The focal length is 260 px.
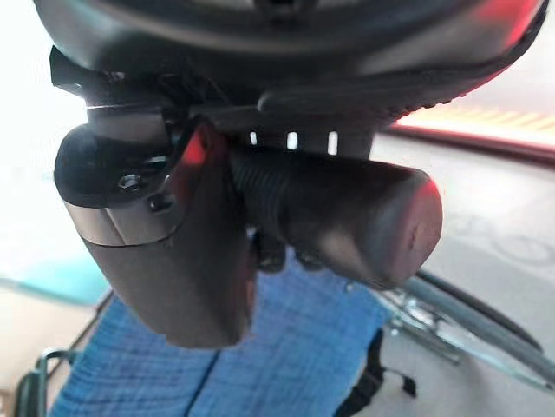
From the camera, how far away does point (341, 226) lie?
0.060 m

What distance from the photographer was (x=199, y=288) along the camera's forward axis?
6.6cm

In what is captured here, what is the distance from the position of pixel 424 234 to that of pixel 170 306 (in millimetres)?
67

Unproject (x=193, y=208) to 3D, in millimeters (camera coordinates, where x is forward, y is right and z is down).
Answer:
(59, -19, -2)

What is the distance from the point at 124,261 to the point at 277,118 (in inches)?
1.93

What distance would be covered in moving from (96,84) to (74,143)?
1.4 centimetres

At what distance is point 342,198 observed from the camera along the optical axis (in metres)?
0.061

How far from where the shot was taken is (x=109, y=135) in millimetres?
52

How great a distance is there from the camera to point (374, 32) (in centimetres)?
4.3

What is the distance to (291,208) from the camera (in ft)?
0.227

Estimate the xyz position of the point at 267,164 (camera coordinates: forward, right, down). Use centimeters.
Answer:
(7.7, -0.3, -1.5)

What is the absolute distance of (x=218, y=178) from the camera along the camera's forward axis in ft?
0.218

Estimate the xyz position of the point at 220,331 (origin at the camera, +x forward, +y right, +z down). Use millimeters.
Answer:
(76, -16, 33)

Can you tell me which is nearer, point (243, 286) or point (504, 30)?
point (504, 30)

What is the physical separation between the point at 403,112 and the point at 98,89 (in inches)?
2.71

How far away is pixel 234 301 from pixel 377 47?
0.227ft

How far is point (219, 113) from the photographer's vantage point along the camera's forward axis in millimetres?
63

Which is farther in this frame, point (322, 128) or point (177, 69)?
point (322, 128)

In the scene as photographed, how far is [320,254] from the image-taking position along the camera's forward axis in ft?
0.224

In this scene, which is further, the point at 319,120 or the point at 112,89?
the point at 319,120
